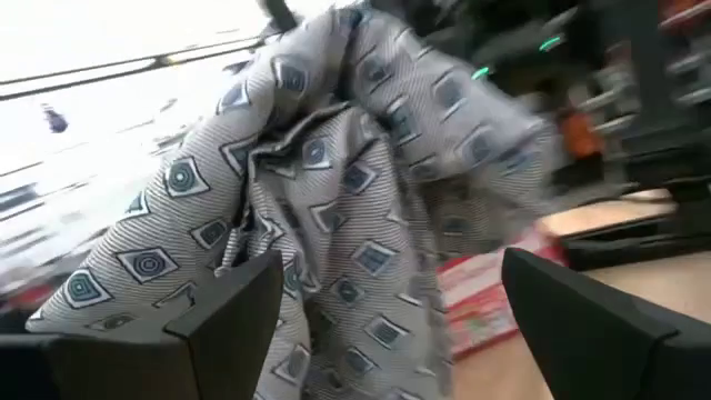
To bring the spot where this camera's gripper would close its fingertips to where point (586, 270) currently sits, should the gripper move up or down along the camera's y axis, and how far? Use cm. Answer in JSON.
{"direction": "down", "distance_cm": 7.6}

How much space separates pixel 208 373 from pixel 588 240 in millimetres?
578

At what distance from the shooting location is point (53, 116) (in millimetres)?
2930

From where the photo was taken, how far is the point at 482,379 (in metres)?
0.430

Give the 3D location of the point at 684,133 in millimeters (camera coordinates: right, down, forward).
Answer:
(355, -75, 383)

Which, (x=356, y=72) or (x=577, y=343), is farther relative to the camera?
(x=356, y=72)

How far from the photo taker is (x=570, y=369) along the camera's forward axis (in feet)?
0.252

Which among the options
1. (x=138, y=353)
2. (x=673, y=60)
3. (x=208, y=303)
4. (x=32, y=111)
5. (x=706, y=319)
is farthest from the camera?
(x=32, y=111)

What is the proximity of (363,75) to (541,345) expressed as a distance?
0.447 feet

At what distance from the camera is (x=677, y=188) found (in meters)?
0.420

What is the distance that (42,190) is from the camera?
2.948 metres

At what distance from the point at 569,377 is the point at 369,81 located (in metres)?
0.142

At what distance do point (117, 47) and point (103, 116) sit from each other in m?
0.592

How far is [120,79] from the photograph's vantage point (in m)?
3.065

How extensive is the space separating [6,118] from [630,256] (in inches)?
154.51

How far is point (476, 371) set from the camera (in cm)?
44.5

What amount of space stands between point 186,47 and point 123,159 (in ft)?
3.840

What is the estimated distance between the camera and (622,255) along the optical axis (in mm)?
466

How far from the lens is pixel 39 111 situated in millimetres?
2866

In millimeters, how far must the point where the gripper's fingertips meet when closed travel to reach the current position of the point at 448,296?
376

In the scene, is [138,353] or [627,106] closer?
[138,353]

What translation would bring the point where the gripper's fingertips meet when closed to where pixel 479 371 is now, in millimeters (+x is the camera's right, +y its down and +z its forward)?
(142, 192, 334)

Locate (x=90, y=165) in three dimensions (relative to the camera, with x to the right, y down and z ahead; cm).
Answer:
(-232.3, -33.0, 309.3)

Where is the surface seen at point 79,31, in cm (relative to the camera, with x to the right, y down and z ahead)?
(-219.8, -135.6, 280.6)

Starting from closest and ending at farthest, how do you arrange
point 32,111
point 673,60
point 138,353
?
point 138,353 < point 673,60 < point 32,111

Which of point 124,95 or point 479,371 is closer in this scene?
point 479,371

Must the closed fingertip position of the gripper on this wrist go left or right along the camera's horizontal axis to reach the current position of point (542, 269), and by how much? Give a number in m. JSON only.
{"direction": "right", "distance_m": 0.035}
